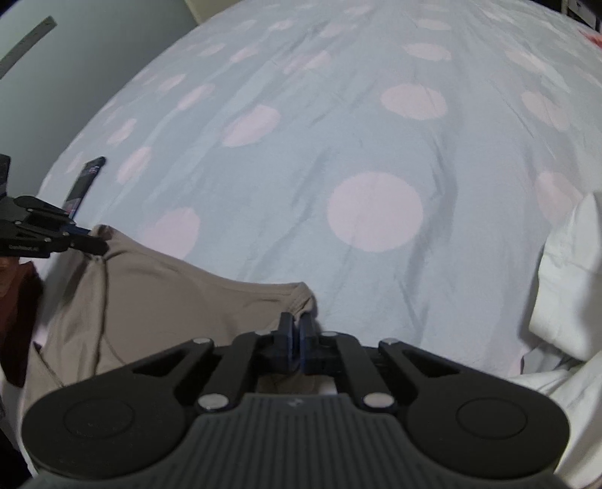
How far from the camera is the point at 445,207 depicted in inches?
7.43

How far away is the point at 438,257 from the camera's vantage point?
6.87 inches

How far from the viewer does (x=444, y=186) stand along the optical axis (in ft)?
0.64

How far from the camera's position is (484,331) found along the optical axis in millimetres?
144

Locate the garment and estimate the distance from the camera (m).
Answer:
(169,297), 0.200 m

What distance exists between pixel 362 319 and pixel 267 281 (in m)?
0.07

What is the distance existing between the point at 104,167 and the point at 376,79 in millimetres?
438

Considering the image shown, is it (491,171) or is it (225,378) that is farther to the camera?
(491,171)

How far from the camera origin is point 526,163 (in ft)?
0.60

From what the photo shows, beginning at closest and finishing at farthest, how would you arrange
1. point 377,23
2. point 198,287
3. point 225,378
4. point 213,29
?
point 225,378 < point 198,287 < point 377,23 < point 213,29

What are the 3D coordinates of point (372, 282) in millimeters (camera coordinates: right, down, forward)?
(48, 19, 179)

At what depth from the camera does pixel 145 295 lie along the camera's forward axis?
0.22 meters

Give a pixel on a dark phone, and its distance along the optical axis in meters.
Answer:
[85, 181], 0.368 meters

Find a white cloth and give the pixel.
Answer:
(568, 278)

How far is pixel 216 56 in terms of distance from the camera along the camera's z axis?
1.536 ft

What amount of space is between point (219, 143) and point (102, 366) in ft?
0.85

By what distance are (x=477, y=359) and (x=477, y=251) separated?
0.242 feet

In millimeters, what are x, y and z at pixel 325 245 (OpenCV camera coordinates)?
(19, -5, 200)

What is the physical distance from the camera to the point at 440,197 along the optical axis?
0.19m

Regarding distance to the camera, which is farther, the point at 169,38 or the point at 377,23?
the point at 169,38
